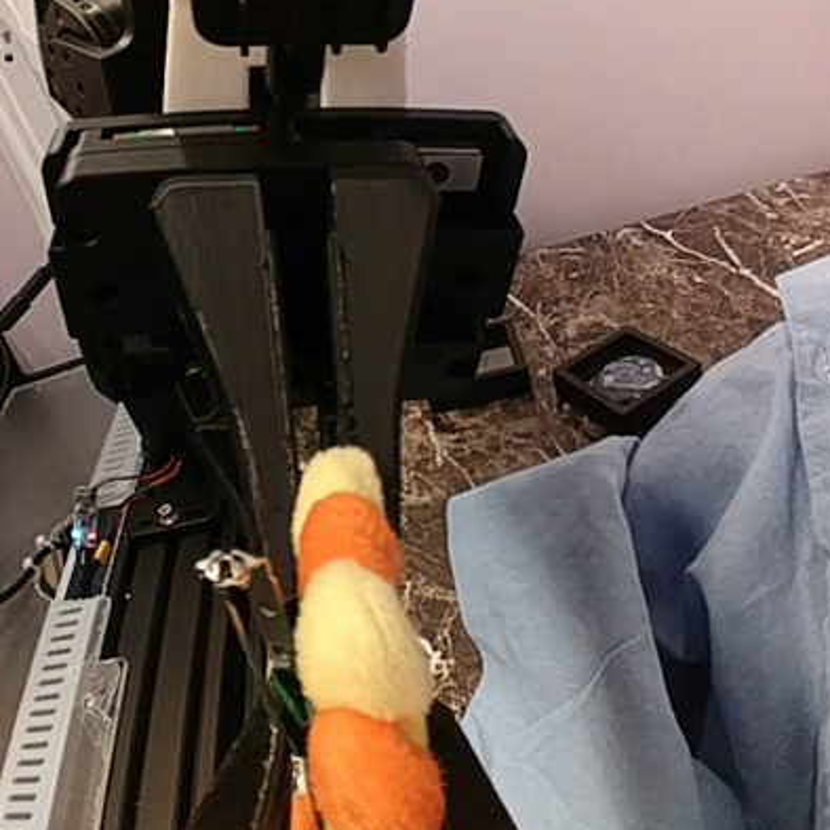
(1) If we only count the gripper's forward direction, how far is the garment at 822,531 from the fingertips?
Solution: 3.6 inches
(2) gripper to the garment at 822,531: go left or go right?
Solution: right
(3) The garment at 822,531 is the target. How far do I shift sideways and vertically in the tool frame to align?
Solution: 6.0 inches to the right and 1.8 inches down
